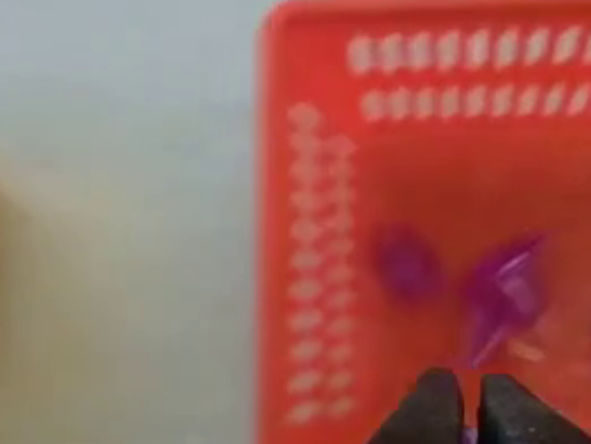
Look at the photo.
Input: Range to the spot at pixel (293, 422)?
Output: 16.0 cm.
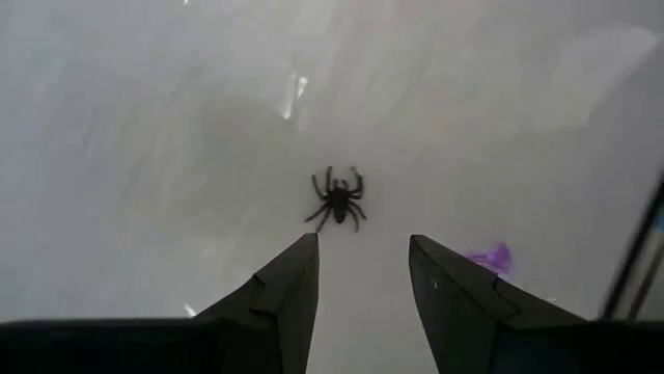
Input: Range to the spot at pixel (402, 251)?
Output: 17.6 cm.
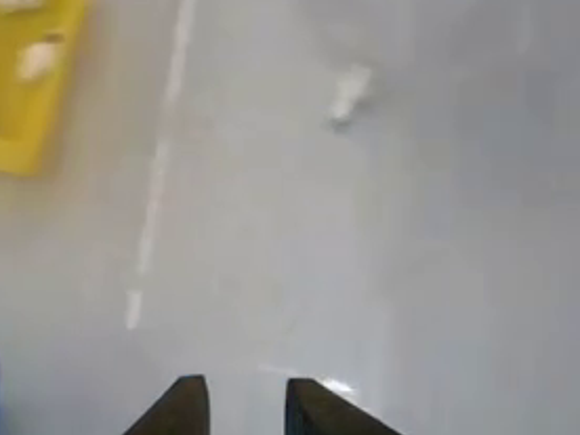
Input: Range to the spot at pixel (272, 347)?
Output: 34.6 cm.
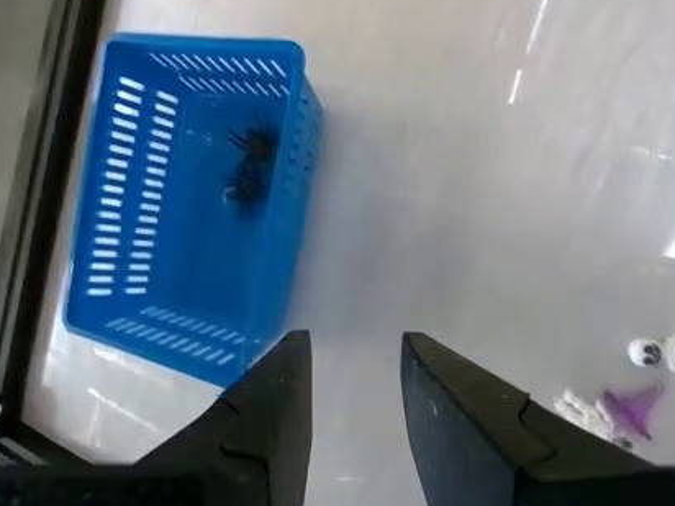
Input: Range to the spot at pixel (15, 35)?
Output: 158.5 cm.
